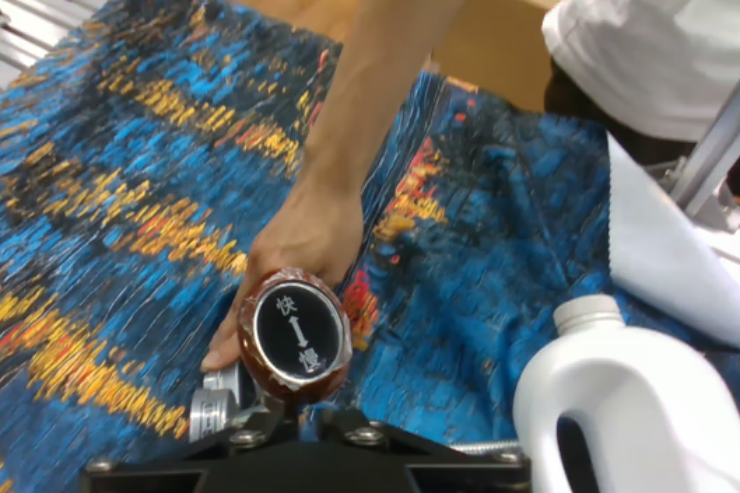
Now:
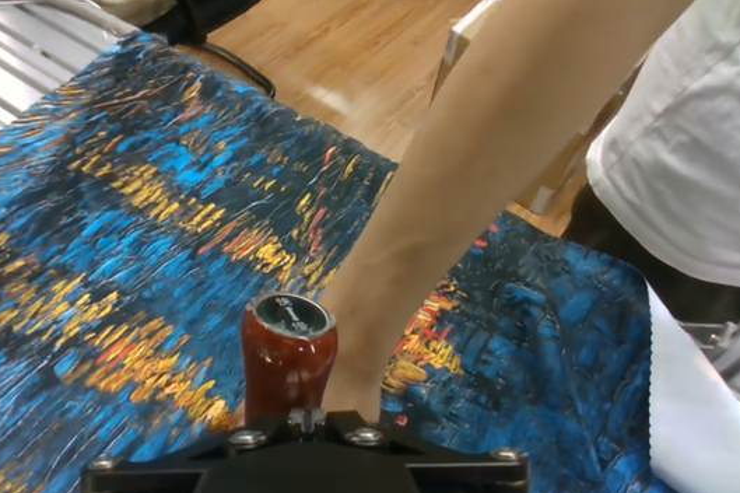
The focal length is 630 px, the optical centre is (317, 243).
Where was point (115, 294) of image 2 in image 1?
[147, 182]
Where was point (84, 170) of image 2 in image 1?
[111, 88]
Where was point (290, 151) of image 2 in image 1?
[288, 58]
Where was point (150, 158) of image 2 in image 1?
[166, 75]
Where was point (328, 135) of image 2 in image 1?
[320, 41]
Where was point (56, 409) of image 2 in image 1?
[108, 269]
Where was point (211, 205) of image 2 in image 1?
[222, 107]
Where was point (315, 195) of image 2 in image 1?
[312, 92]
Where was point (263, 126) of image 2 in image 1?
[263, 39]
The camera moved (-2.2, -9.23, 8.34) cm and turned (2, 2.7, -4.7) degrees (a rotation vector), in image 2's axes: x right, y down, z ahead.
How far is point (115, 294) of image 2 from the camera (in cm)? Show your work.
Same point in image 1: (147, 182)
Lens distortion: small
Corrected for the turn = (147, 182) rotated by (-2, -2.7, 4.7) degrees = (120, 188)
Disparity in y = 188 - 294 = -106 px
Pixels from centre = 188 - 243 = -55 px
Depth = (focal length * move down - pixels from centre * move ahead) / disparity = (630 * (-9.23) - (-55) * 8.34) / (-106) = (-5814.9 - (-458.7)) / (-106) = -5356.2 / (-106) = 50.5 cm
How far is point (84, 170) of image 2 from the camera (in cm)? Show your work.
Same point in image 1: (111, 88)
Lens distortion: small
Corrected for the turn = (111, 88) rotated by (-2, -2.7, 4.7) degrees = (92, 91)
Disparity in y = 91 - 170 = -79 px
Pixels from centre = 91 - 243 = -152 px
Depth = (focal length * move down - pixels from centre * move ahead) / disparity = (630 * (-9.23) - (-152) * 8.34) / (-79) = (-5814.9 - (-1267.68)) / (-79) = -4547.22 / (-79) = 57.6 cm
